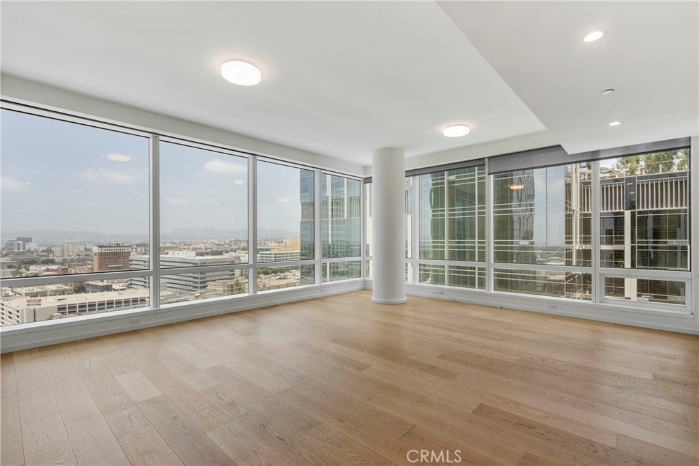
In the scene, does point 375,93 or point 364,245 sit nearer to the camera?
point 375,93

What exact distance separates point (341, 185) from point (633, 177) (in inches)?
199

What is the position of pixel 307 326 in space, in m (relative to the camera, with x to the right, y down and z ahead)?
(-0.57, 1.26, 4.39)

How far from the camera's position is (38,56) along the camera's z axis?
2.96 meters

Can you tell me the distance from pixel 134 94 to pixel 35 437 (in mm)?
3386

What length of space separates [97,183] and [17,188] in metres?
0.73

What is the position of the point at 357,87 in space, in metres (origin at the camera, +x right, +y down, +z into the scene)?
(0.09, -1.58, 3.52)

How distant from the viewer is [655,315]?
4328 mm

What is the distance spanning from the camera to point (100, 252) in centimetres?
412

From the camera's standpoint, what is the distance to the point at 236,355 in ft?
10.8

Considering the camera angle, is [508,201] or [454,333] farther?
[508,201]

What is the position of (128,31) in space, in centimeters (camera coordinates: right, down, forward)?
(-176, -161, 258)

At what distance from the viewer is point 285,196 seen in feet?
20.7

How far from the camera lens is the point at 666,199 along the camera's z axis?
4410 mm

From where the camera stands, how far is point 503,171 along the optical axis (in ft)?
18.7

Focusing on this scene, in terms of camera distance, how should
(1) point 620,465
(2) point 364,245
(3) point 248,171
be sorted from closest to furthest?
1. (1) point 620,465
2. (3) point 248,171
3. (2) point 364,245

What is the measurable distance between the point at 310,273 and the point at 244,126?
3.10 m

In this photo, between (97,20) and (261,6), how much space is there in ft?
4.28

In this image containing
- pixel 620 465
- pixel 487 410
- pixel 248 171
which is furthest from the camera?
pixel 248 171

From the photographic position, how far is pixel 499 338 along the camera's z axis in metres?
3.90

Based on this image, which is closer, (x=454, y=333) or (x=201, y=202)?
(x=454, y=333)

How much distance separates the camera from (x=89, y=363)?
3.09 meters

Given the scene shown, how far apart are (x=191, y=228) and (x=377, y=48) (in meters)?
3.74
